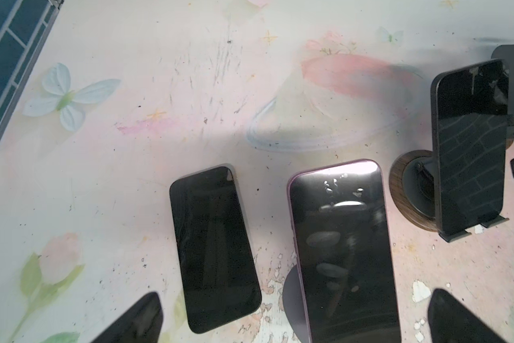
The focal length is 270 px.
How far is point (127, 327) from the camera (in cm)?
7.4
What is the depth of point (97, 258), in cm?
28.3
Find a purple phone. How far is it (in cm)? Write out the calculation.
Location: (343, 258)
Edges: (299, 269), (391, 257)
Apparent size = sqrt((391 - 299)^2 + (269 - 257)^2) = 93 px
Real size: about 7.0 cm
Distance = focal length * real size / apparent size = 270 * 7.0 / 93 = 20.3 cm
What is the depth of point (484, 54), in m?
0.43
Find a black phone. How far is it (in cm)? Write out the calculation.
Location: (214, 249)
Edges: (178, 257), (248, 241)
Apparent size = sqrt((248 - 178)^2 + (257 - 241)^2) = 72 px
Real size: about 7.3 cm
Distance = focal length * real size / apparent size = 270 * 7.3 / 72 = 27.4 cm
